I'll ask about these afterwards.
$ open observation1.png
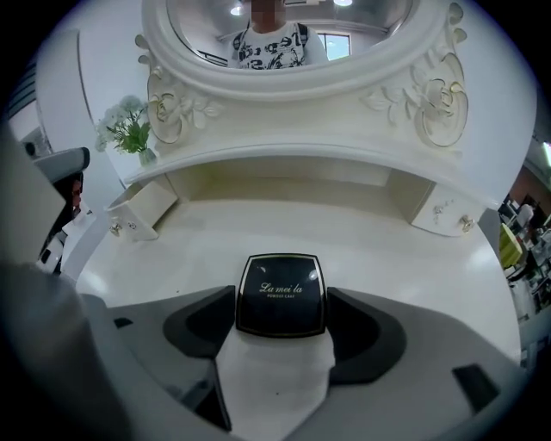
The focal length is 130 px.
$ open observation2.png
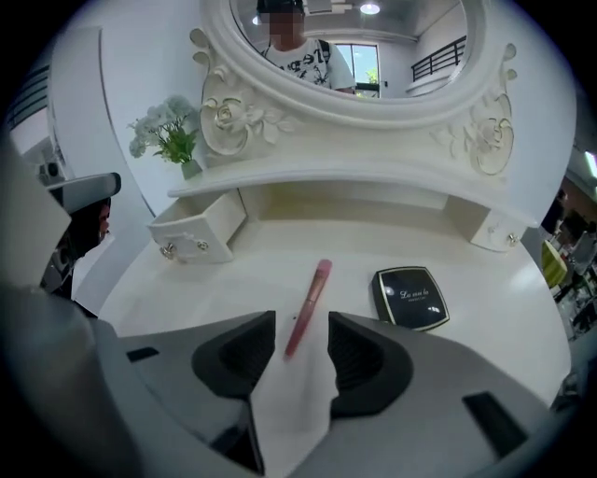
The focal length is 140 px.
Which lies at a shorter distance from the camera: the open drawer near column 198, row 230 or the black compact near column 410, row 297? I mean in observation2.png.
The black compact

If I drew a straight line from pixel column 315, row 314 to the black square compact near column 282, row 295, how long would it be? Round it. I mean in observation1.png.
Approximately 4 cm

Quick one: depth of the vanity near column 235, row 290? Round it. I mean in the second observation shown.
Approximately 15 cm

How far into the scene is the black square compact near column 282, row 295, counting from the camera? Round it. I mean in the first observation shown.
Approximately 9 cm

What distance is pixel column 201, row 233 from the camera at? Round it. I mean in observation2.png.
Approximately 15 cm

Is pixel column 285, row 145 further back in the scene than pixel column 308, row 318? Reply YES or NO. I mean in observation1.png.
YES

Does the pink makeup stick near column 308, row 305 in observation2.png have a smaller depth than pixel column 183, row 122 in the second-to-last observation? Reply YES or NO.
YES

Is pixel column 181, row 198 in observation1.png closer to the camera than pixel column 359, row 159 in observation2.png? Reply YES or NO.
NO

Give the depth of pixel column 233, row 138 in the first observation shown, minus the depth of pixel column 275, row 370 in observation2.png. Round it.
12 cm

